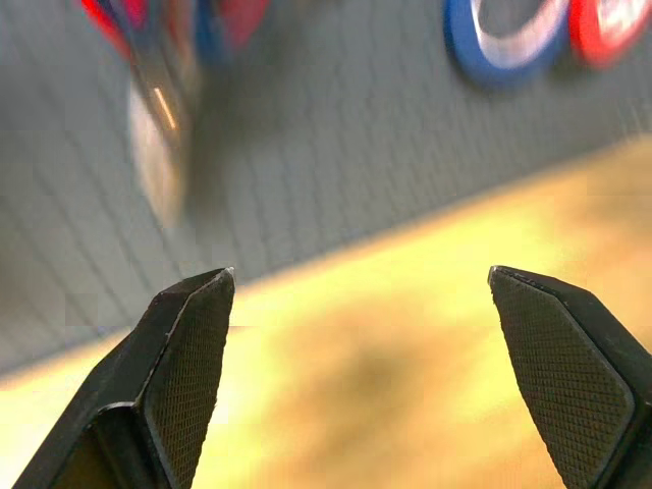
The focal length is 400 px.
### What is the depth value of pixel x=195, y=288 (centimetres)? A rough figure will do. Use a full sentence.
The depth of pixel x=195, y=288 is 8 cm.

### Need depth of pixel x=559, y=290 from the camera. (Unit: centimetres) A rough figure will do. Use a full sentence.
Looking through the camera, pixel x=559, y=290 is about 8 cm away.

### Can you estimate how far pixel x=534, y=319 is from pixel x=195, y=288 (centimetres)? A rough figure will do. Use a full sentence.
distance from pixel x=195, y=288 to pixel x=534, y=319 is roughly 7 cm

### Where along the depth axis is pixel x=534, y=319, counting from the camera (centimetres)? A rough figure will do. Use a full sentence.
Looking through the camera, pixel x=534, y=319 is about 8 cm away.

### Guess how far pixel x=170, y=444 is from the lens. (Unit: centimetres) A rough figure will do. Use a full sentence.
Relative to the camera, pixel x=170, y=444 sits at a depth of 7 cm.

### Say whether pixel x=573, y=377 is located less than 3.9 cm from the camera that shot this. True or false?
False

